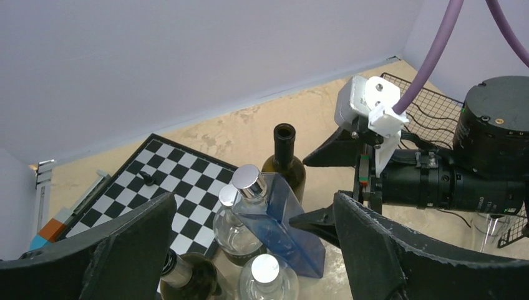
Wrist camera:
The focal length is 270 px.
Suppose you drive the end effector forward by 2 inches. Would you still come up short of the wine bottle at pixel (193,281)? No.
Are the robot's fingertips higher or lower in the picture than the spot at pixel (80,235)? Higher.
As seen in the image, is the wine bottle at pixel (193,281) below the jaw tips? Yes.
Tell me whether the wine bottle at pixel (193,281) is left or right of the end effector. left
